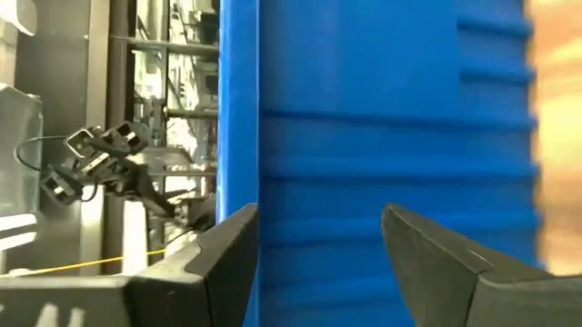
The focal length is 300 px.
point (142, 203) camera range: 29.1 inches
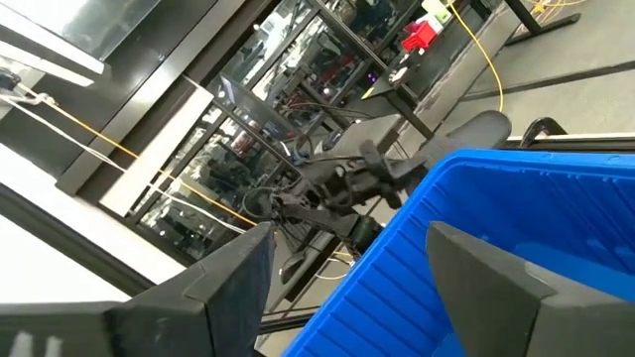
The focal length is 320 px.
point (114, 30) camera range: 107.4 inches
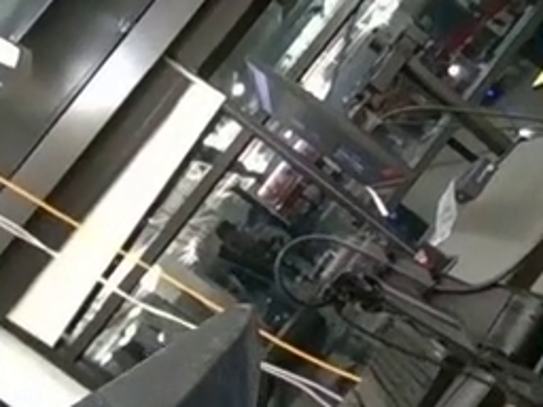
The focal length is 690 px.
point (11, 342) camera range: 137.3 inches
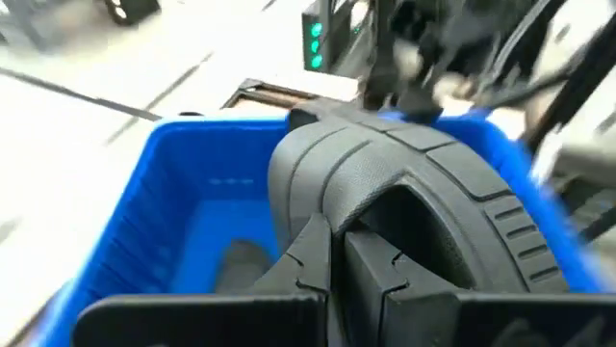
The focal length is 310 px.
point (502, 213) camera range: 4.1 inches
